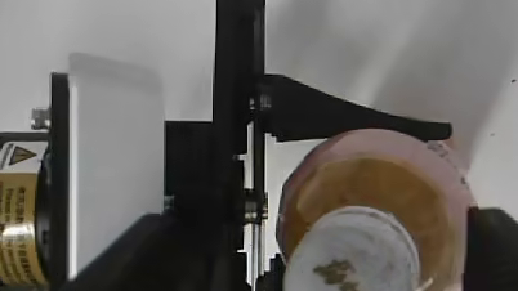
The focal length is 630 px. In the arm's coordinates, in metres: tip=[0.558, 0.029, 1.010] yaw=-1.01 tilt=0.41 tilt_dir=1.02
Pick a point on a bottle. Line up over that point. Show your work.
Bottle: at (375, 189)
Where the gripper would land: (321, 258)
Error right in the image: about 0.008 m
Error up in the image: about 0.008 m
Image right, in the arm's axes = (cos(yaw), sin(yaw)) = (cos(-1.01), sin(-1.01)) = (0.532, -0.847)
Image up, in the arm's axes = (-sin(yaw), cos(yaw)) = (0.847, 0.532)
Move = error right * image right + error up * image up = 0.008 * (0.532, -0.847) + 0.008 * (0.847, 0.532) = (0.011, -0.003) m
Goal = tip + move = (0.558, 0.029) + (0.011, -0.003) = (0.569, 0.026) m
Length of the move = sqrt(0.011^2 + (-0.003)^2) = 0.011 m
Lined up before the move (within 0.02 m)? 0.011 < 0.02, so yes
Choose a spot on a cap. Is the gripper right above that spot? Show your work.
Cap: at (351, 282)
Where the gripper would land: (321, 258)
Error right in the image: about 0.007 m
Error up in the image: about -0.002 m
Image right, in the arm's axes = (cos(yaw), sin(yaw)) = (cos(-1.01), sin(-1.01)) = (0.532, -0.847)
Image up, in the arm's axes = (-sin(yaw), cos(yaw)) = (0.847, 0.532)
Move = error right * image right + error up * image up = 0.007 * (0.532, -0.847) + (-0.002) * (0.847, 0.532) = (0.002, -0.007) m
Goal = tip + move = (0.558, 0.029) + (0.002, -0.007) = (0.560, 0.022) m
Length of the move = sqrt(0.002^2 + (-0.007)^2) = 0.007 m
Lined up (within 0.02 m)? 0.007 < 0.02, so yes
